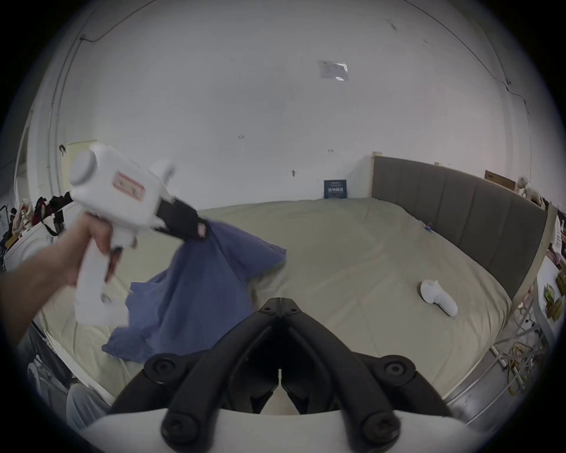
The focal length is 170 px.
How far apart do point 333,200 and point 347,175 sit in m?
0.25

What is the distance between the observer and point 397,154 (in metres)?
1.07

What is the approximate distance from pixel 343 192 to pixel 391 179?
0.40 metres

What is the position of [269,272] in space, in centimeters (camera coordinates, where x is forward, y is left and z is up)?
(46.3, 4.0, -12.8)

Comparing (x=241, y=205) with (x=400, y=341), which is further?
(x=241, y=205)

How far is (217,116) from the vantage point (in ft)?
3.01

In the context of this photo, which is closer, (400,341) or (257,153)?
(400,341)

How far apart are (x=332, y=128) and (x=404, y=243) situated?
35.12 inches

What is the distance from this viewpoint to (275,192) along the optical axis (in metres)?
1.16

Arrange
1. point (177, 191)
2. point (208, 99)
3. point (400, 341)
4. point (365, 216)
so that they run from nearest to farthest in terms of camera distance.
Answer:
1. point (400, 341)
2. point (365, 216)
3. point (208, 99)
4. point (177, 191)

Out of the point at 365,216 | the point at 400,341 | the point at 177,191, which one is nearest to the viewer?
the point at 400,341

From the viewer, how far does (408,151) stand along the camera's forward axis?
3.475ft

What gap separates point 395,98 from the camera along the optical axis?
0.88 meters

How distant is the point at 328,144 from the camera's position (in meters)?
1.04

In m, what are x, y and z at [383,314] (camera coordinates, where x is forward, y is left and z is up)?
(0.300, -0.226, -0.196)

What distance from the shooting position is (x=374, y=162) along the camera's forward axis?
101.5 centimetres

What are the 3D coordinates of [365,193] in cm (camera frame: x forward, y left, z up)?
(119.7, -64.1, 25.8)

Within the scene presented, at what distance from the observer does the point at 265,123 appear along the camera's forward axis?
0.97m

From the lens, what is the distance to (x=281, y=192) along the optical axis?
1163mm

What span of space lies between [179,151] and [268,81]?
0.79 m

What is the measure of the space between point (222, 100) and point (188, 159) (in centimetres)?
48.2

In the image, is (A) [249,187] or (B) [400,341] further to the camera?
(A) [249,187]

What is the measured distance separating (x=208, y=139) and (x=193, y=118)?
20.6 cm
